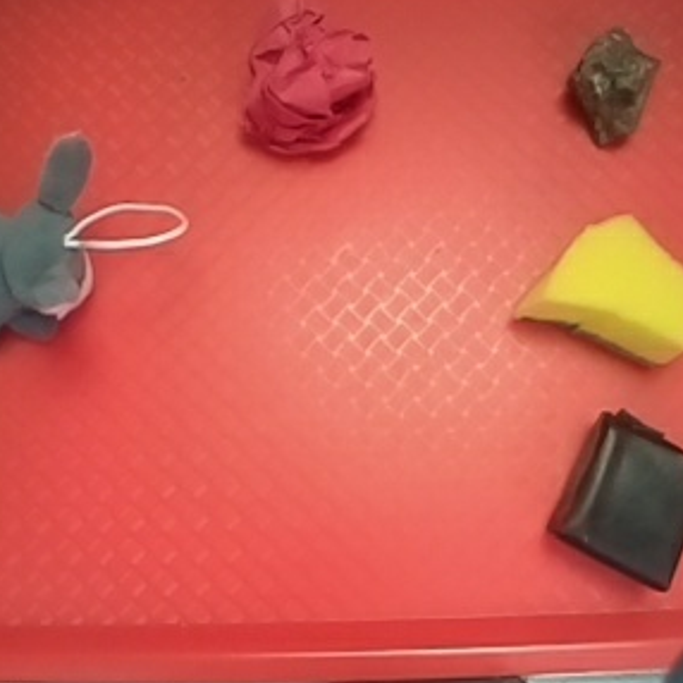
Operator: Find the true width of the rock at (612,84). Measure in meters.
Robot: 0.031 m
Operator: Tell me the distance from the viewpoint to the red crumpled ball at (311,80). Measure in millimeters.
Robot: 272 mm
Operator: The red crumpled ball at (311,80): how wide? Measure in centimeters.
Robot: 4.5 cm
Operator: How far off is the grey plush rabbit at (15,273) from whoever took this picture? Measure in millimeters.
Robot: 264 mm
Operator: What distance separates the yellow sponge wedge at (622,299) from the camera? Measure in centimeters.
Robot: 27.1 cm
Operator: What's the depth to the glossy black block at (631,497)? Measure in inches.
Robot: 10.7 in
